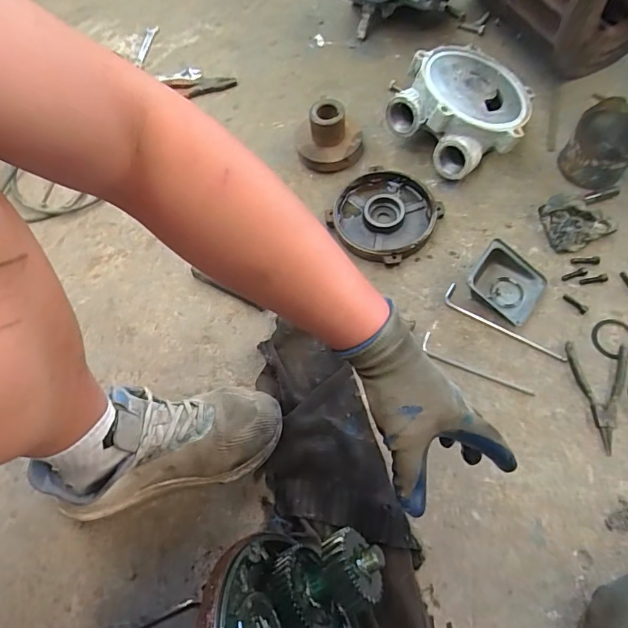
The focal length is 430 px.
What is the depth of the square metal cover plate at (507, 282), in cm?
63.6
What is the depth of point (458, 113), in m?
0.683
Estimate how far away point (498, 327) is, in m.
0.603
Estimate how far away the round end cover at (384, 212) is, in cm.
71.2
